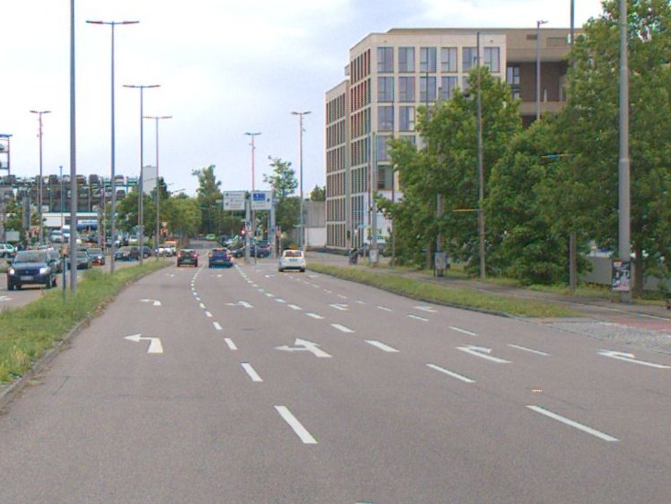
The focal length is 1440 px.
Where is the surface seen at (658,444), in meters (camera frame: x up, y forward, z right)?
(-1.62, 13.04, 2.83)

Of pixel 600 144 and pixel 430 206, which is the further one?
pixel 430 206

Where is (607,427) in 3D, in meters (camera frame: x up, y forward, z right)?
(-1.61, 14.18, 2.60)

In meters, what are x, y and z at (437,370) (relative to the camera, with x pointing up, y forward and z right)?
(-1.61, 20.72, 1.42)

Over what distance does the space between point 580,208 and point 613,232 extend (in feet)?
5.06

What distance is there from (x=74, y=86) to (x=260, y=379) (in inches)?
1029

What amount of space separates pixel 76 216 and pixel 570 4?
2115cm

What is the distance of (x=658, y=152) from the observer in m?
47.2

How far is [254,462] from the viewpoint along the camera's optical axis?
434 inches

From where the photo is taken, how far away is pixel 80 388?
1651cm

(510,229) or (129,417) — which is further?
(510,229)

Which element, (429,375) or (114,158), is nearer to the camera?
(429,375)

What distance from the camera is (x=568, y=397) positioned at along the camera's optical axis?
17.2m

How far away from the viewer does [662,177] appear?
49100 millimetres

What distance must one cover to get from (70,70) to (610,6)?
18.8 m

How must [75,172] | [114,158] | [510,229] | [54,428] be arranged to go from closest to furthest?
[54,428], [75,172], [510,229], [114,158]

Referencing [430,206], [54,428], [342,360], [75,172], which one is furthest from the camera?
[430,206]

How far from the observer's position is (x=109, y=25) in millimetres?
69923

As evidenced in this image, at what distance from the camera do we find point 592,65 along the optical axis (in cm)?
5049

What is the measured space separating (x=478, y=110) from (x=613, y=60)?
20626 mm

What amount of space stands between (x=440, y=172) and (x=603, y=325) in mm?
38494

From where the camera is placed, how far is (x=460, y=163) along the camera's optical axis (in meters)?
72.8

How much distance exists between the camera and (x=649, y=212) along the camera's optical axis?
47.4 meters
